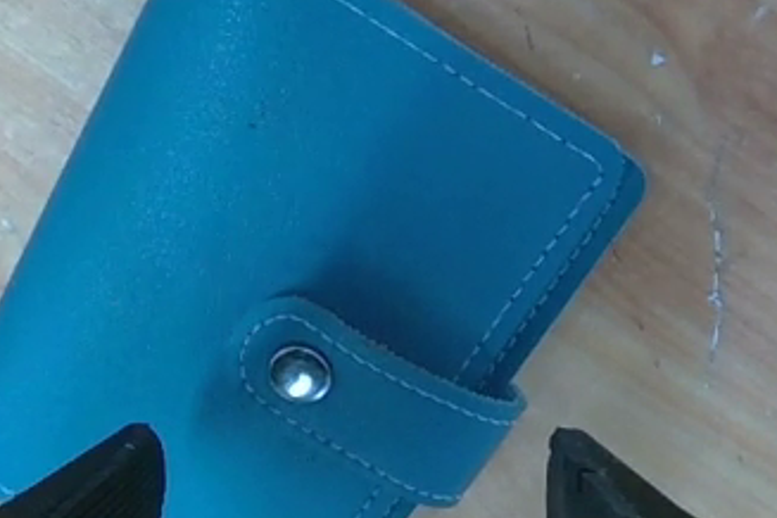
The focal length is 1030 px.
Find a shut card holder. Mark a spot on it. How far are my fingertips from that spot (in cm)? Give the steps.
Where the fingertips would meet: pixel (353, 454), depth ≈ 14.9 cm
Shut card holder: pixel (276, 184), depth ≈ 15.2 cm
Ahead = object depth - fingertip depth = 15.2 - 14.9 = 0.3 cm
Right of the fingertips ≈ -1.1 cm
Down from the fingertips ≈ -4.0 cm
Total distance = √(ahead² + right² + down²) = √(0.3² + (-1.1)² + (-4.0)²) = 4.2 cm
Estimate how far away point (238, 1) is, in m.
0.144
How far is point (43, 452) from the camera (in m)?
0.171
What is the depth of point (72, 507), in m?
0.108
